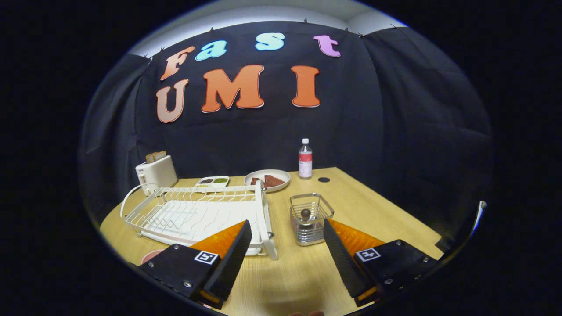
Question: Depth of the surface at (383, 102) from the viewer?
Answer: 705 mm

Question: Depth of the surface at (285, 199) from the viewer?
Answer: 464 mm

Question: Depth of the surface at (259, 201) from the viewer?
Answer: 247 mm

Question: Depth of the surface at (232, 180) from the viewer?
Answer: 638 mm

Question: Depth of the surface at (350, 120) from the viewer?
Answer: 740 mm

Question: Depth of the surface at (221, 212) from the viewer?
Answer: 378 mm

Question: How far is the surface at (358, 127) from where the picture was taken?
Answer: 756 mm

